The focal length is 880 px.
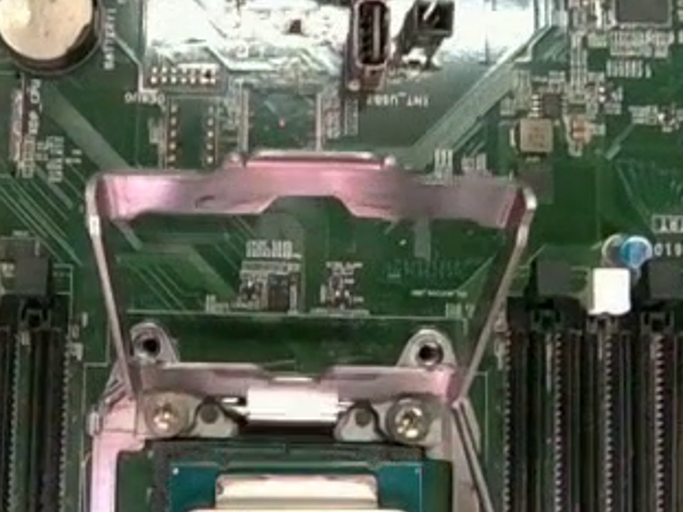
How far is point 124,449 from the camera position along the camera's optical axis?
0.548 feet

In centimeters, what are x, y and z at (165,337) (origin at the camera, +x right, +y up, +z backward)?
(-3.5, -1.6, -17.2)

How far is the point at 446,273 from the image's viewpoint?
179mm

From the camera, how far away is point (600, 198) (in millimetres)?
183

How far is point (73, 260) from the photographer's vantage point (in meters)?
0.171

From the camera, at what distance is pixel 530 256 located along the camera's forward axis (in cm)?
18.1

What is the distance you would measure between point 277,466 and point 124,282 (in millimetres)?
48

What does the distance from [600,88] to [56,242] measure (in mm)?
115

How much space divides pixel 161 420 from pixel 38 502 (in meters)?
0.030

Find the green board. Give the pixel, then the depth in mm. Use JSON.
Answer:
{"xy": [207, 25], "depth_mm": 177}

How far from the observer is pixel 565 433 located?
0.176 m

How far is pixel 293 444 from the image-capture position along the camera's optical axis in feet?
0.536

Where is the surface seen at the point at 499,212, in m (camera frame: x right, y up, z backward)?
(0.031, 0.009, -0.180)

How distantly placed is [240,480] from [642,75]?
0.377 ft

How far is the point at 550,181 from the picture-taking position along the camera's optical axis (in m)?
0.182
